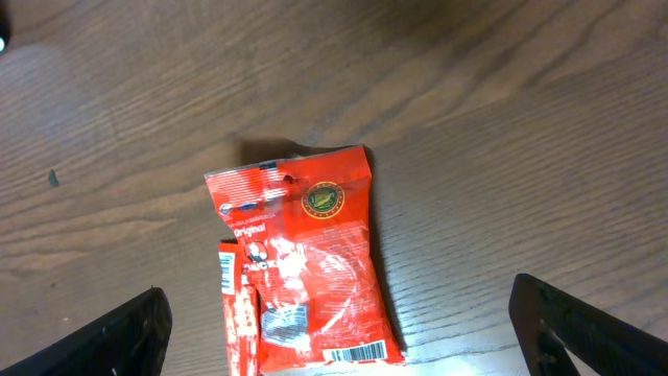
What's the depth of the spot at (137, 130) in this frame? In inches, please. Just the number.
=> 11.4
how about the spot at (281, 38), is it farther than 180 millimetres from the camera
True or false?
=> True
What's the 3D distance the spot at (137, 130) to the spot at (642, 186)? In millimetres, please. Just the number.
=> 373
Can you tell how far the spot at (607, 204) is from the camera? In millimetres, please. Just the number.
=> 213
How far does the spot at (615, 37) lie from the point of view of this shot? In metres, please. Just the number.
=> 0.205
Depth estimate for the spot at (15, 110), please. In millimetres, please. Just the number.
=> 319
